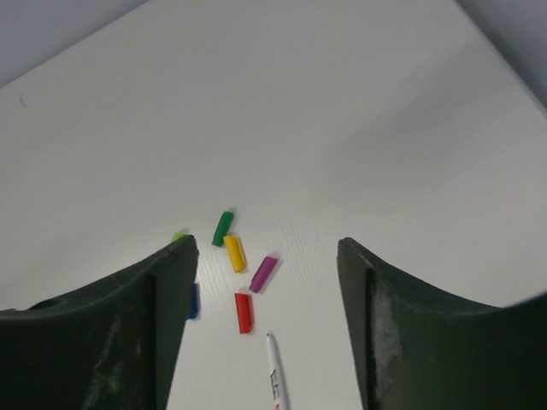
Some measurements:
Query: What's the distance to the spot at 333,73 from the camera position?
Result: about 40.5 centimetres
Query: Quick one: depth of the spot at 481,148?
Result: about 33.4 centimetres
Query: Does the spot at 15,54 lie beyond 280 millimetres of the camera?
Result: yep
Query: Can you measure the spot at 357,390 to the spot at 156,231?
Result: about 28.2 centimetres
